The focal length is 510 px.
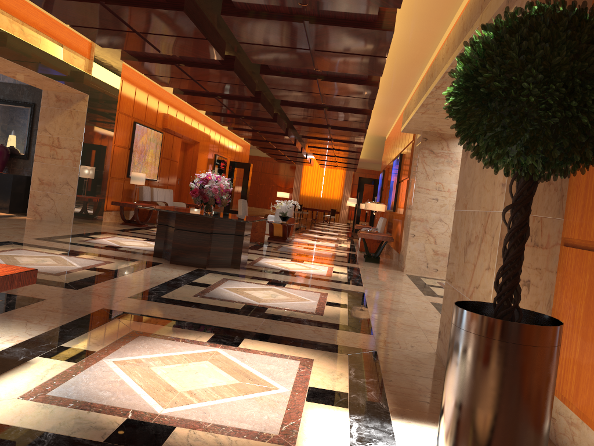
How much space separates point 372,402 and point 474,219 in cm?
145

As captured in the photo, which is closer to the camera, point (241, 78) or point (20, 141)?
point (241, 78)

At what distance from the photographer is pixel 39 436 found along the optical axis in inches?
83.9

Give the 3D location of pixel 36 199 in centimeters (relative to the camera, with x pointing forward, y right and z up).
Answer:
(1091, -553, 6)

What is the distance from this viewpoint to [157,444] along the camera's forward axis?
2190 millimetres

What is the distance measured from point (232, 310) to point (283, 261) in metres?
4.38

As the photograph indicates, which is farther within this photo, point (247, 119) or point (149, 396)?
point (247, 119)

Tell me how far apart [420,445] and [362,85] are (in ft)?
24.3

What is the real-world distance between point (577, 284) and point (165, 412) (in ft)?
7.10

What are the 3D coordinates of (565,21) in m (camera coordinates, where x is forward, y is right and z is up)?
(1.67, 0.87, 0.59)

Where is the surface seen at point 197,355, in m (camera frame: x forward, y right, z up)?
(3.41, -0.66, -1.02)

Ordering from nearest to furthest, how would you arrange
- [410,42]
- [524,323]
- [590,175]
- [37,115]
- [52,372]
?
[524,323] → [590,175] → [52,372] → [410,42] → [37,115]

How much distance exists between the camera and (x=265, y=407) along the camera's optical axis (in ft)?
8.92

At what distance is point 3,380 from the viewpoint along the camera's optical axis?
2.64 m

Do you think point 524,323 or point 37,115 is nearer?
point 524,323

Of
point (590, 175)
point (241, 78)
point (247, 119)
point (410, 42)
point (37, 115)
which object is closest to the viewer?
point (590, 175)

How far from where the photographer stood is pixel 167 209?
7256 millimetres

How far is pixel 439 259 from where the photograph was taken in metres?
9.79

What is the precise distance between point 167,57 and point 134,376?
297 inches

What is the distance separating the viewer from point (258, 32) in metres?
6.94

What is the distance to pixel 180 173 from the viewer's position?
60.8 feet

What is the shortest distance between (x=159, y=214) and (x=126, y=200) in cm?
634

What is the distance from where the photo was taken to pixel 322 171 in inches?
1360
